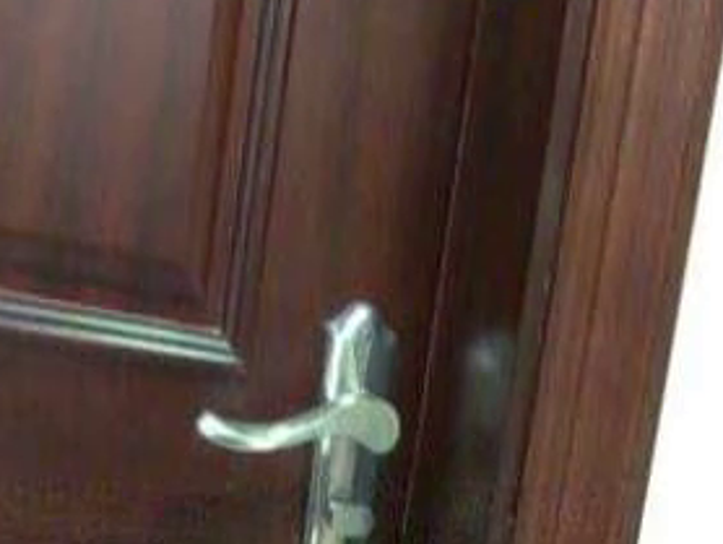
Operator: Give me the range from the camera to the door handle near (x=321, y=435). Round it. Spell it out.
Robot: Twenty-one inches.
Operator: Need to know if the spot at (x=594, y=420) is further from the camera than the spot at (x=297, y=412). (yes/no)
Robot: No.
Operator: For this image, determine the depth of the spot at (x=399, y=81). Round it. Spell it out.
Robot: Twenty-two inches.
